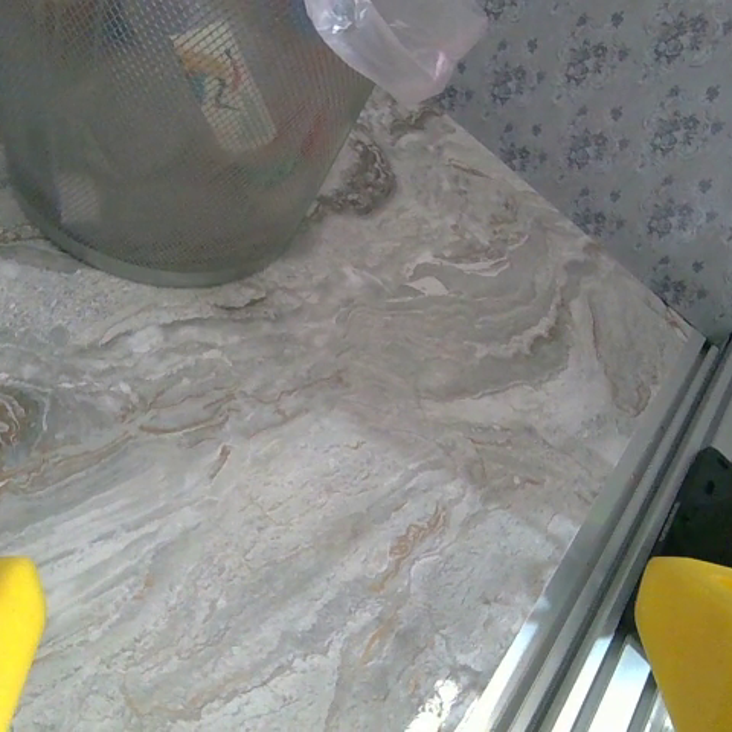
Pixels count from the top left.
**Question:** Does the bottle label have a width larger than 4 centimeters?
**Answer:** no

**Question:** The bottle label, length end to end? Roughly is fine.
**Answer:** 7 centimeters

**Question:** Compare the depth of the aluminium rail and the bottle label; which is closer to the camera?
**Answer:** the bottle label

